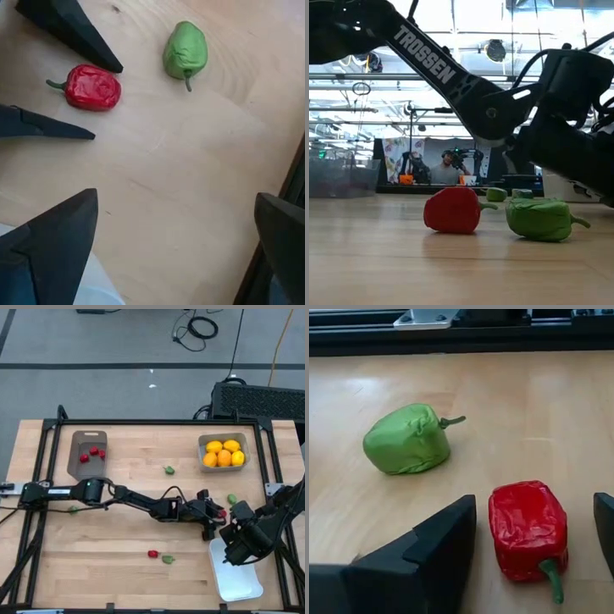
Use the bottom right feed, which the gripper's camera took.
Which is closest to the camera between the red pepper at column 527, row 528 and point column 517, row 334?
the red pepper at column 527, row 528

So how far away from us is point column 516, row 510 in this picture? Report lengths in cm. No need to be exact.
9 centimetres

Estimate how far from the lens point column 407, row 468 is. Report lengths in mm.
134 millimetres

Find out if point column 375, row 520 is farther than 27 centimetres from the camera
no

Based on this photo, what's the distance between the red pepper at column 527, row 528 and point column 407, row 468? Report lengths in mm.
70 millimetres

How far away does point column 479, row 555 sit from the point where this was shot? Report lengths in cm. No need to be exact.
10 centimetres

